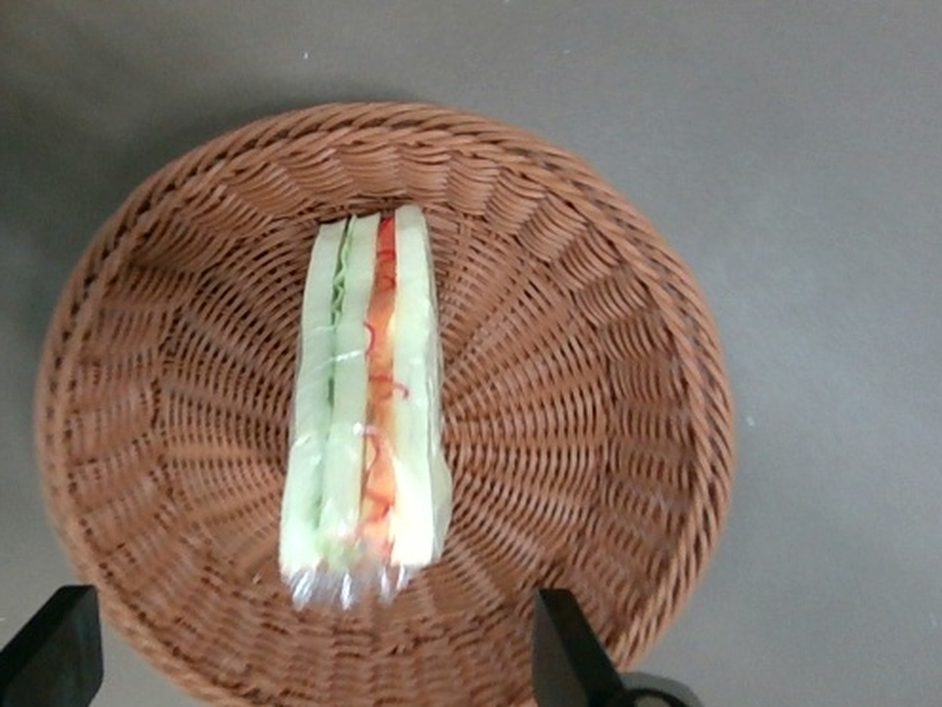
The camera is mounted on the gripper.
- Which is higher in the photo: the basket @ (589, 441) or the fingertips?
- The basket @ (589, 441)
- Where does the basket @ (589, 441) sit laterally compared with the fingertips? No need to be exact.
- Right: 112 mm
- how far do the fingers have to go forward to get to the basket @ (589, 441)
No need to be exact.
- 177 mm
